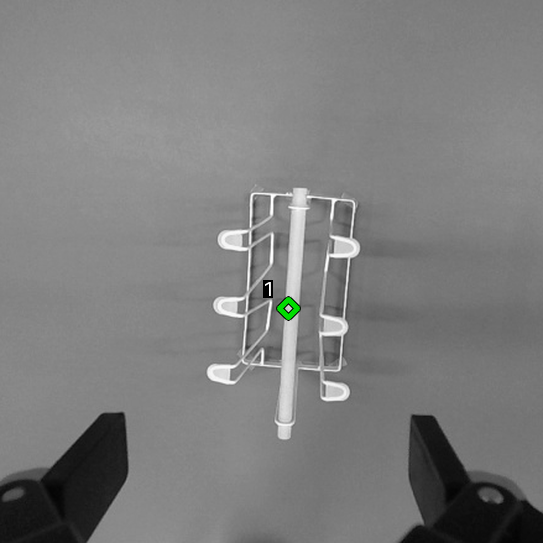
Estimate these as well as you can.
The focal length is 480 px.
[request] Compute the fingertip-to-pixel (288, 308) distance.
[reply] 0.292 m
